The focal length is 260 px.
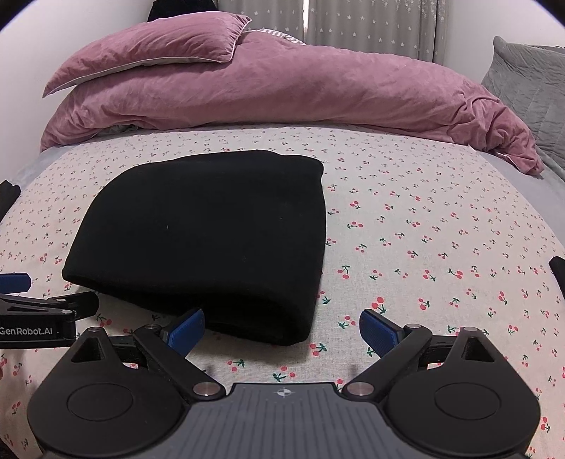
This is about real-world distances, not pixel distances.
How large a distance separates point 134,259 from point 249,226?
0.315ft

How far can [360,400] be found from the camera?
0.173ft

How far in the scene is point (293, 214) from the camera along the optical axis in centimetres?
23.9

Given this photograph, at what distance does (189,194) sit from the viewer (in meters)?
0.234

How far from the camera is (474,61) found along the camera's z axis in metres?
1.198

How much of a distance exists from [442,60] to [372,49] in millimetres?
683

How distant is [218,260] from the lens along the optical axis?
0.174 metres

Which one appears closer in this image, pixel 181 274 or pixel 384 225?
pixel 181 274

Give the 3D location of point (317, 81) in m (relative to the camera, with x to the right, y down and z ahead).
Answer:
(0.069, -0.381, 0.509)

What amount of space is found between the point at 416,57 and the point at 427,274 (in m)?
2.434

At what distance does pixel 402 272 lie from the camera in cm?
23.6

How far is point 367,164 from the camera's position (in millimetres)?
421

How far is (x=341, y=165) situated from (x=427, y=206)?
15.4 centimetres

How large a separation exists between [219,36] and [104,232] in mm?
589

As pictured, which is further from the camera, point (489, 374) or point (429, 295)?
point (429, 295)

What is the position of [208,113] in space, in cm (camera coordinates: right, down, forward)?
(-18.4, -31.4, 53.4)

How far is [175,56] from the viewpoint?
18.74 inches

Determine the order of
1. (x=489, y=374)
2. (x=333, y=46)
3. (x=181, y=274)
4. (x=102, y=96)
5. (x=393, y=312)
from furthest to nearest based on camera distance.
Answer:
(x=333, y=46)
(x=102, y=96)
(x=393, y=312)
(x=181, y=274)
(x=489, y=374)

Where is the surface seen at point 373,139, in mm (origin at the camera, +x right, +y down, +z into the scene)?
(199, -249, 544)

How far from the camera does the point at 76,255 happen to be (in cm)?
17.8

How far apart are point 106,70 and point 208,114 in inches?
14.62

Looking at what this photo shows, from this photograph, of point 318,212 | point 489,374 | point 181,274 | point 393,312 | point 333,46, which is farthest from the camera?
point 333,46

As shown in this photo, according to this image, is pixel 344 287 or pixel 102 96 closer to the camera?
pixel 344 287
